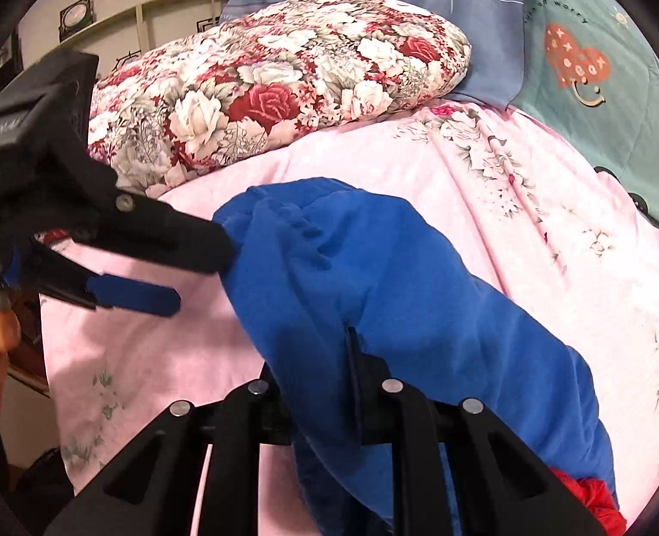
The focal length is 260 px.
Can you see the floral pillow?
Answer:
yes
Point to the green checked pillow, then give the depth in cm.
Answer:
green checked pillow not visible
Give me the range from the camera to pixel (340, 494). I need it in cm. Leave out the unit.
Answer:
8.7
